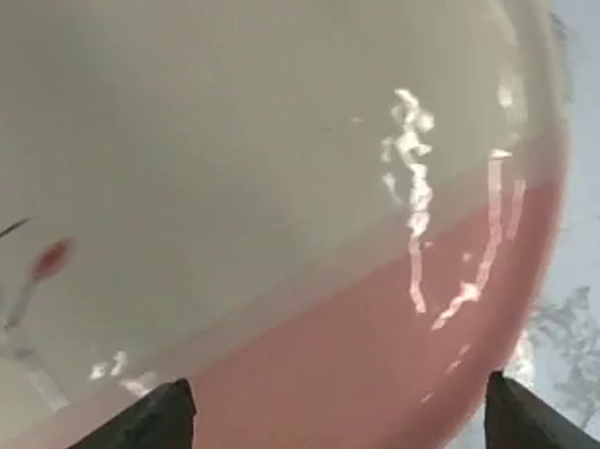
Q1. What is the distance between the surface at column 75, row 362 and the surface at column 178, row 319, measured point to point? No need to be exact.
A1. 1 inch

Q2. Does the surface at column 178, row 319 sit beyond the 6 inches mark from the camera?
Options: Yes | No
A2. Yes

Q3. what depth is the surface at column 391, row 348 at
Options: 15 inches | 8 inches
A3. 8 inches

